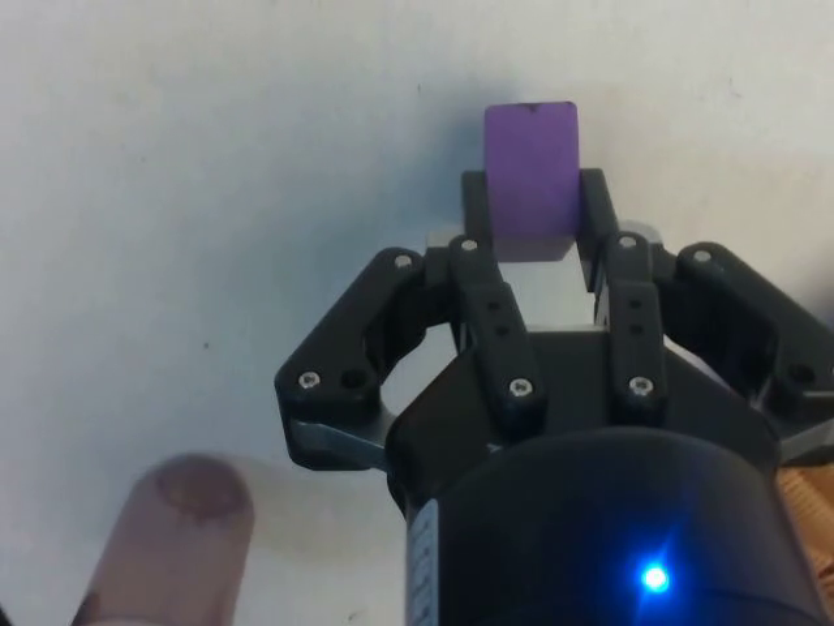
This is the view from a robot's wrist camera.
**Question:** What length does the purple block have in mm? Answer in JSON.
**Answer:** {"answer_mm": 39}

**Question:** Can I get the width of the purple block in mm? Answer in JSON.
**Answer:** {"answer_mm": 25}

